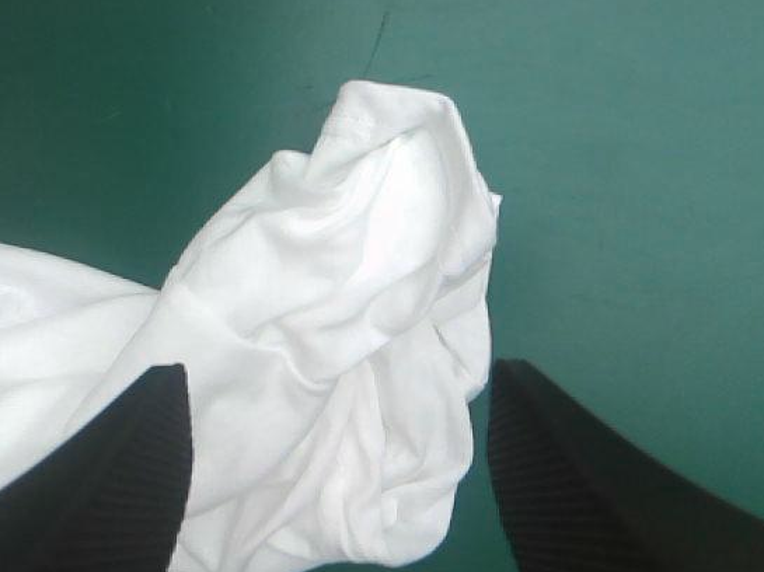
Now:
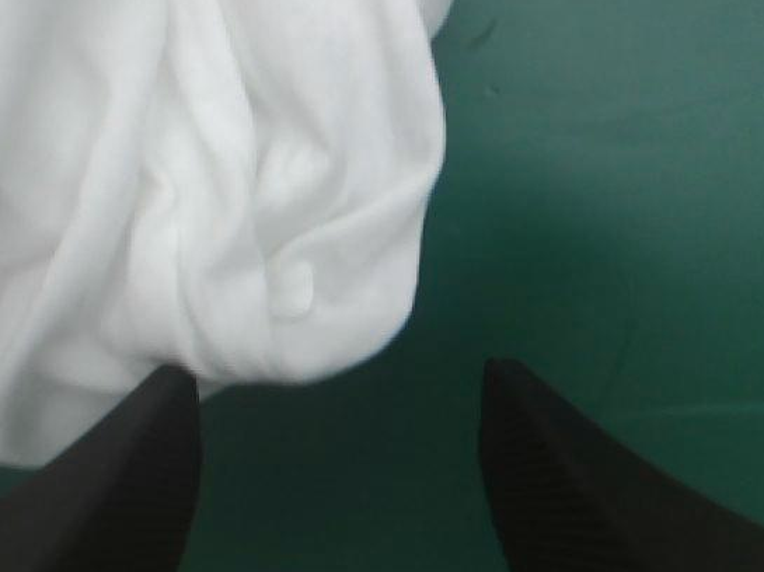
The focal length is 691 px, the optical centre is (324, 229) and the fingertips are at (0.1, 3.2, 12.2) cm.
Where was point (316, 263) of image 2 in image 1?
[400, 501]
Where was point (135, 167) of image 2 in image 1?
[331, 458]
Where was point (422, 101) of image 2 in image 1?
[462, 437]
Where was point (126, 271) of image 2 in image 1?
[319, 502]
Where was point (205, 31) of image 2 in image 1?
[369, 400]
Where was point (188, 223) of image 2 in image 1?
[349, 481]
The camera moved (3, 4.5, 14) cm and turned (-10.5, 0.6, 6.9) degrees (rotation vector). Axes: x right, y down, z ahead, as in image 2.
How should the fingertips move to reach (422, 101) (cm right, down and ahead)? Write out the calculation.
In image 1: (462, 437)
Lens distortion: small
With the camera's turn undone = (462, 437) rotated by (10.5, -0.6, -6.9) degrees = (465, 288)
Disparity in y = 288 - 101 = 187 px
Pixels from centre = 288 - 229 = 59 px
Depth = (focal length * move down - pixels from centre * move ahead) / disparity = (691 * 4.5 - 59 * 14) / 187 = (3109.5 - 826) / 187 = 2283.5 / 187 = 12.2 cm
Right of the camera = (x - centre x) * depth / focal length = (422 - 324) * 12.2 / 691 = 1.7 cm
Down from the camera = (y - centre y) * depth / focal length = (101 - 229) * 12.2 / 691 = -2.3 cm
From the fingertips = (right, down, depth) - fingertips = (1.7, -2.3, 12.2) - (0.1, 3.2, 12.2) = (1.6, -5.5, 0.0) cm
If I closed now, would that point be between the fingertips? no
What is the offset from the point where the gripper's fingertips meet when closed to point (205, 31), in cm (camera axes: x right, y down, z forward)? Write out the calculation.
In image 1: (369, 400)
Lens distortion: small
With the camera's turn undone = (369, 400) rotated by (10.5, -0.6, -6.9) degrees = (373, 264)
Disparity in y = 264 - 31 = 233 px
Pixels from centre = 264 - 229 = 35 px
Depth = (focal length * move down - pixels from centre * move ahead) / disparity = (691 * 4.5 - 35 * 14) / 233 = (3109.5 - 490) / 233 = 2619.5 / 233 = 11.2 cm
Right of the camera = (x - centre x) * depth / focal length = (205 - 324) * 11.2 / 691 = -1.9 cm
Down from the camera = (y - centre y) * depth / focal length = (31 - 229) * 11.2 / 691 = -3.2 cm
From the fingertips = (right, down, depth) - fingertips = (-1.9, -3.2, 11.2) - (0.1, 3.2, 12.2) = (-2.0, -6.4, -1.0) cm
If I closed now, would that point be between the fingertips? no
